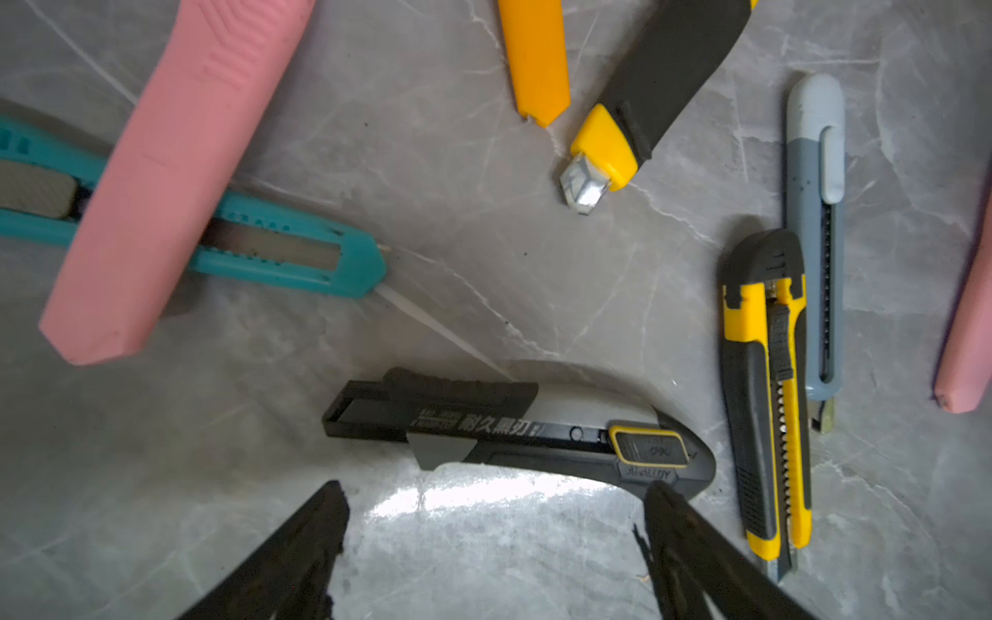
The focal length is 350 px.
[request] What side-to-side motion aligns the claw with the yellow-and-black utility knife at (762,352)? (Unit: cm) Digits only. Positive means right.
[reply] 12
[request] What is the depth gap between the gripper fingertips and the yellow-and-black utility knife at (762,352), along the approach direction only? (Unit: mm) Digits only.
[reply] 67
